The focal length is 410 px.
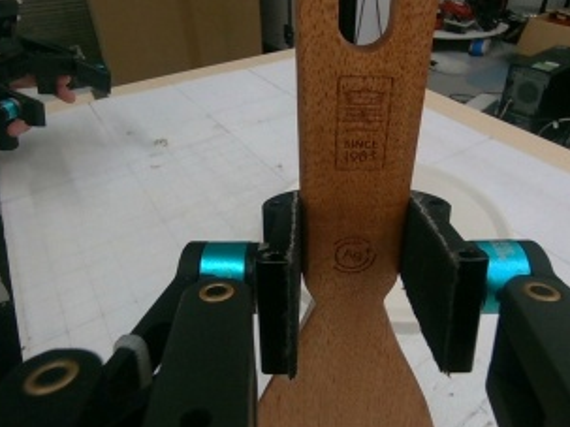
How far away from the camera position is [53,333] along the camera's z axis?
0.289 meters

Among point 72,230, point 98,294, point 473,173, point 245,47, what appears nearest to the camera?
point 98,294

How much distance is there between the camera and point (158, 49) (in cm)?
191.5

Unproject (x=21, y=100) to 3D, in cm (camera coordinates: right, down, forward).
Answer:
(-22.4, -9.7, 36.1)

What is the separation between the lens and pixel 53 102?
61.4cm

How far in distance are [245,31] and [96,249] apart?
76.13 inches

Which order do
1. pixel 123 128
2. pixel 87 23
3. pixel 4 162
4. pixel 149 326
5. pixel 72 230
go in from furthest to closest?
pixel 87 23 → pixel 123 128 → pixel 4 162 → pixel 72 230 → pixel 149 326

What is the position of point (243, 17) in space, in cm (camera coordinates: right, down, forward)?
(-20.0, -96.0, 200.6)

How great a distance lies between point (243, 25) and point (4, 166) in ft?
5.862

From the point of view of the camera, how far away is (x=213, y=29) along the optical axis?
1.972m

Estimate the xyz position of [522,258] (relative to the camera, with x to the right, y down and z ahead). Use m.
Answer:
(0.045, 0.008, 0.074)

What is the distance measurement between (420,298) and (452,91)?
245.6 cm

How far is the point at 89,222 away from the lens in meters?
0.383

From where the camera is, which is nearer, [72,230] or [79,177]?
[72,230]

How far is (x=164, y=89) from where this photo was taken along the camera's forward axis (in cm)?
63.7

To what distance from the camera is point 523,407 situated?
61 mm

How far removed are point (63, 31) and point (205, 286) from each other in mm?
2713

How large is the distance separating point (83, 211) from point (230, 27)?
6.049 ft

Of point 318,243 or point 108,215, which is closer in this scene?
point 318,243

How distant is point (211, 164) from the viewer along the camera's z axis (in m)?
0.455

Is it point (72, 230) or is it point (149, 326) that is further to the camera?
point (72, 230)

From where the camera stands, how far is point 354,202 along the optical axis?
92mm
